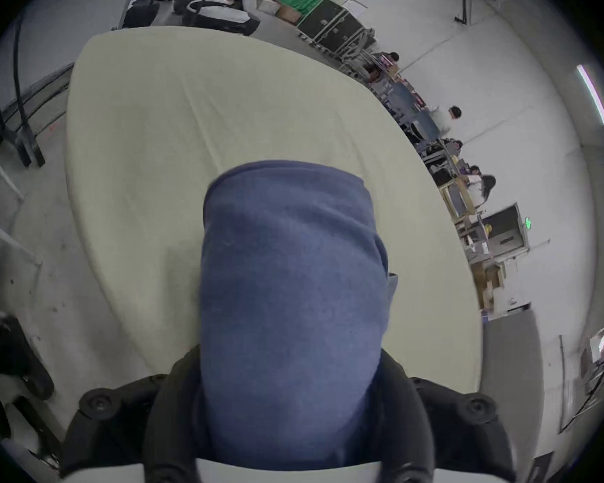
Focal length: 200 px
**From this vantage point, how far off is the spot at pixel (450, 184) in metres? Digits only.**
2.26

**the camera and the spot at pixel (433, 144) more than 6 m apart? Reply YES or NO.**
NO

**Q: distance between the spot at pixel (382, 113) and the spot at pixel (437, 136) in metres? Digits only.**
2.07

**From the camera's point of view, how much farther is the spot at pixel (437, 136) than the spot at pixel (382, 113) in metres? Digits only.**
1.25

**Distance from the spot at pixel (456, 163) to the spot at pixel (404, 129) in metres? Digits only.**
1.25

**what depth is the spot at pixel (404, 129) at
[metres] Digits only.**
2.55

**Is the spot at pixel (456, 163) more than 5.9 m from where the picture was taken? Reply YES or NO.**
NO

